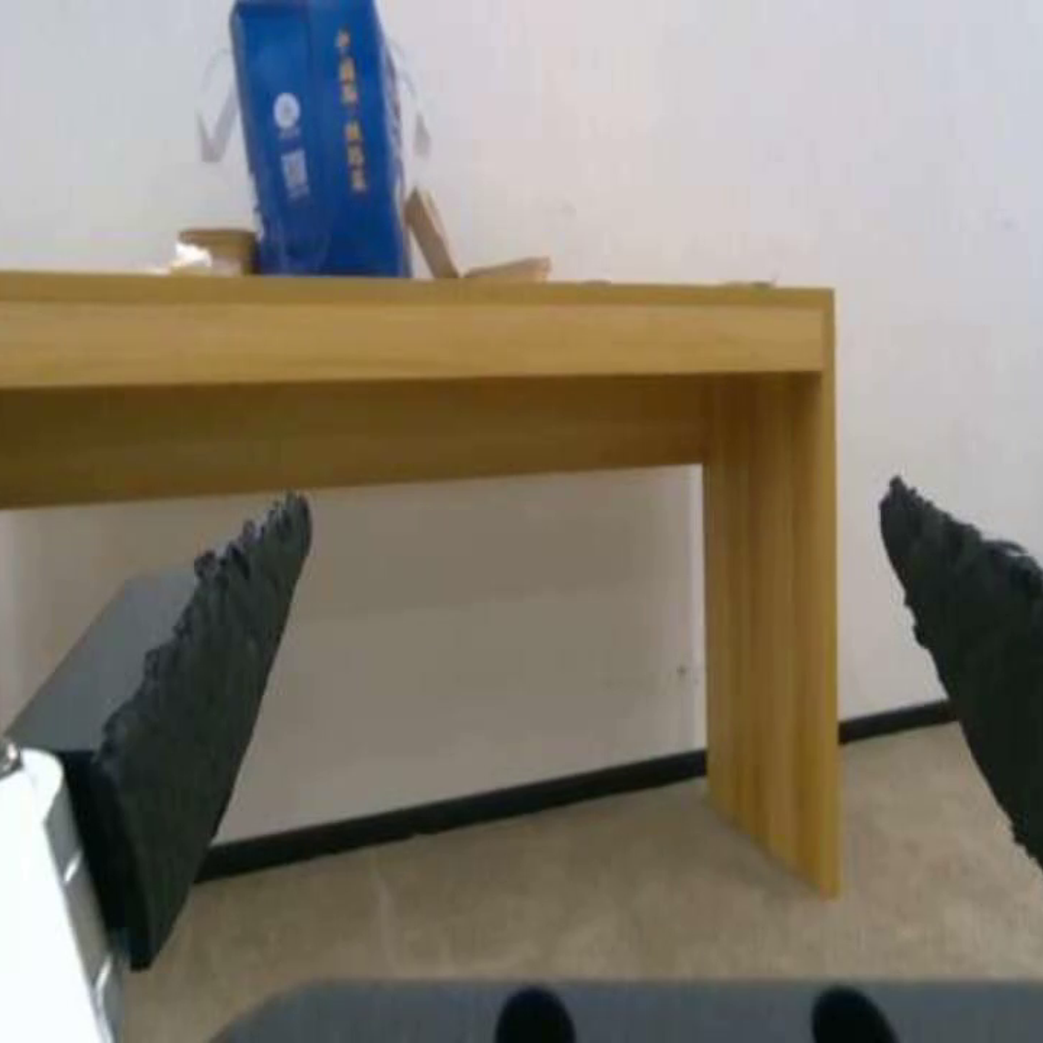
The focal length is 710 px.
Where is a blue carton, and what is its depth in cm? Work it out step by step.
Position in the image: (317, 81)
Edge pixels: (246, 146), (399, 129)
Size in pixels = √((399 - 246)² + (146 - 129)²) = 154 px
Real size ≈ 21.0 cm
Depth = focal length × real size / size in pixels = 710 × 21.0 / 154 = 96.8 cm
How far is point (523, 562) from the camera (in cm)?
151.1
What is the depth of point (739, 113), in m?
1.573
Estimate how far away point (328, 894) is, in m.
1.276
